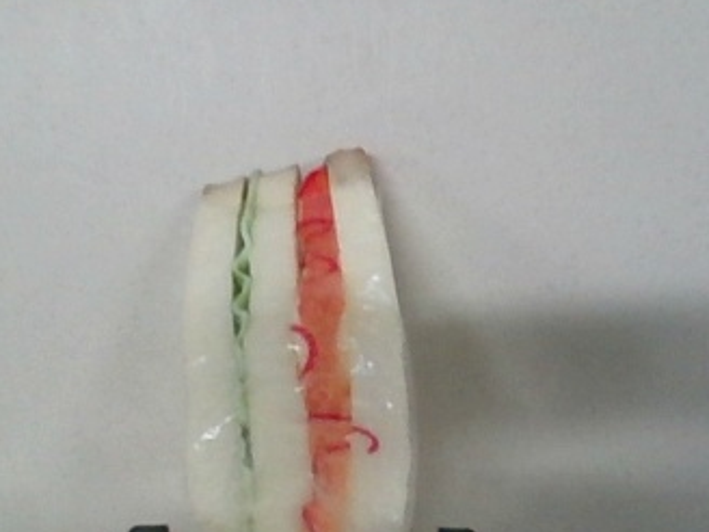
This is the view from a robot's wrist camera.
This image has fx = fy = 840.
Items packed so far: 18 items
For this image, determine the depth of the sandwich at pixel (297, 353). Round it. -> 18 cm
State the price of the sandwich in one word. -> Unknown
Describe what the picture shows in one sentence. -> A sandwich with white bread and layers of green and reddish-orange filling lies on a plain, light grey surface.
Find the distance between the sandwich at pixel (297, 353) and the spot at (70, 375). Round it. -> 9 cm
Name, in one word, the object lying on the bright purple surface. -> Sandwich (the surface is actually light grey)
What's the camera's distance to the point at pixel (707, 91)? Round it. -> 22 cm
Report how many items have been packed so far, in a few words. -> 18 items
